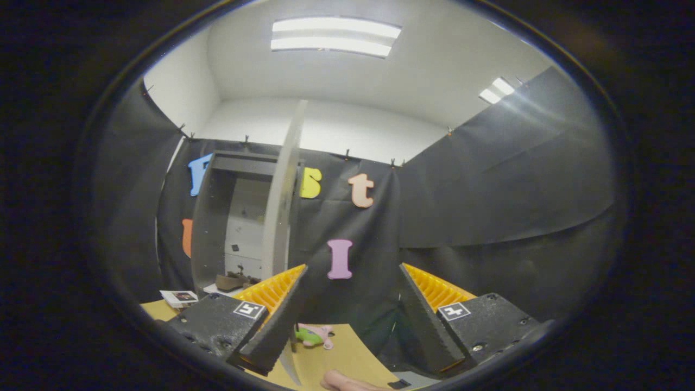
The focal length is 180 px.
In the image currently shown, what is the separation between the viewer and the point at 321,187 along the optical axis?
1159 millimetres

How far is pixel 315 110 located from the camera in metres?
1.809

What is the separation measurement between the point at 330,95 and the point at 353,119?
510 mm

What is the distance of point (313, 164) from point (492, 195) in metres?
1.102

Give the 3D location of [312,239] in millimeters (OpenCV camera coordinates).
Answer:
(-247, 295, 1033)

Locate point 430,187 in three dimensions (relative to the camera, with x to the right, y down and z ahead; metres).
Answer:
(0.464, -0.071, 0.972)

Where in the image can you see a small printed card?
[179,297]

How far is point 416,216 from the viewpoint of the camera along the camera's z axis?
1061mm

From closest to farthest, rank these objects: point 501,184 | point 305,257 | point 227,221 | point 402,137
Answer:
point 501,184, point 227,221, point 305,257, point 402,137

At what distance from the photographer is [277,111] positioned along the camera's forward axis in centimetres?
171.5

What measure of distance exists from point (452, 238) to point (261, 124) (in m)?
2.095

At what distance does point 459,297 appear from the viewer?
0.257ft

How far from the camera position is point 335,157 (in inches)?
49.72

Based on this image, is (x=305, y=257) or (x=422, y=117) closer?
(x=305, y=257)

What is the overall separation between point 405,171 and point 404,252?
68.1cm

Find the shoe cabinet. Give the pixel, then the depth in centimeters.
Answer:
(217, 217), 61.2 centimeters

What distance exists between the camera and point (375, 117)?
6.456 feet

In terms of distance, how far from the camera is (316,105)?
6.036 feet

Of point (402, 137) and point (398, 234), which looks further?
point (402, 137)
